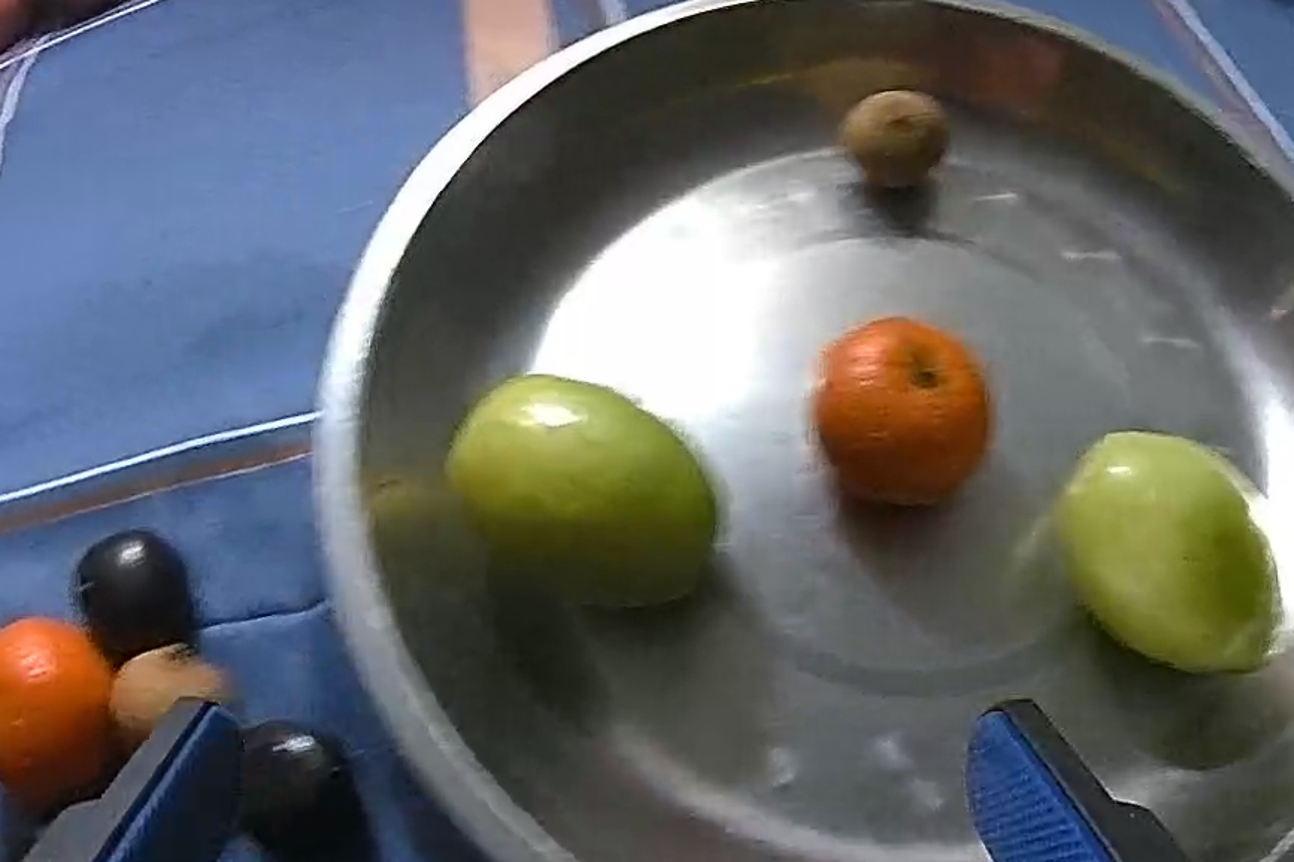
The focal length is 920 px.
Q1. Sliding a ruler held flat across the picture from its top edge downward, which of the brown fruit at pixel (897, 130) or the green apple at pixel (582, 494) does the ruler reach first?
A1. the brown fruit

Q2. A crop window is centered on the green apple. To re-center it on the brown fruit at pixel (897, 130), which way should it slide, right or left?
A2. right

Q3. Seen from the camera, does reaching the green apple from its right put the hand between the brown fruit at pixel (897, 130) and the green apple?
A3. yes

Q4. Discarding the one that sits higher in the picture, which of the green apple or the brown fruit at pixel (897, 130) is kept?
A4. the green apple

